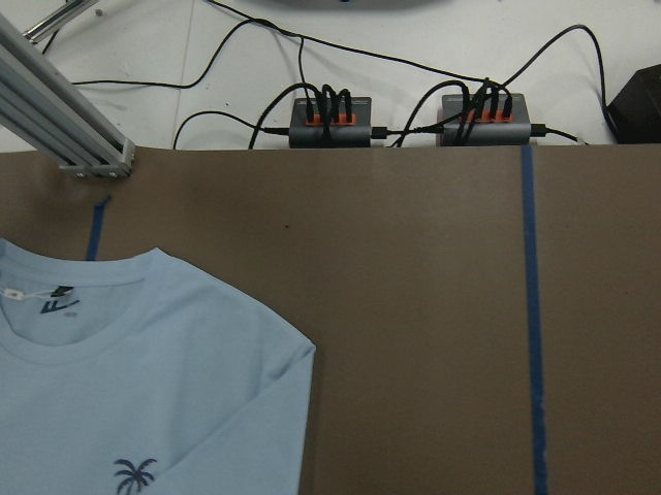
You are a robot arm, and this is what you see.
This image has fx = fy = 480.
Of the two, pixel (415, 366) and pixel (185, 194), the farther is pixel (185, 194).
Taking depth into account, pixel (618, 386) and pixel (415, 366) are 16 centimeters apart.
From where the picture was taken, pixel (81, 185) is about 47 centimeters away.
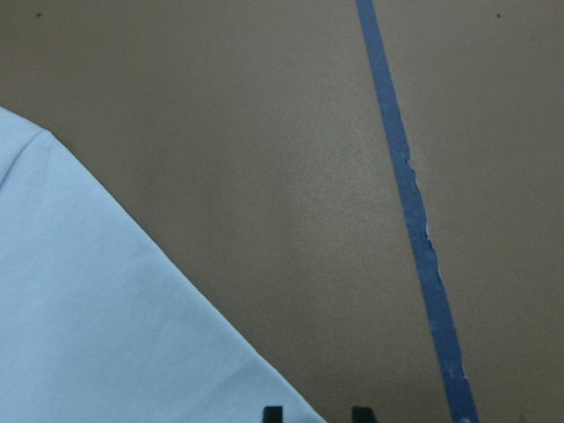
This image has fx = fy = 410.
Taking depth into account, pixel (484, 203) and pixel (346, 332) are 9 centimeters apart.
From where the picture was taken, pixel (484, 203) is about 19 centimeters away.
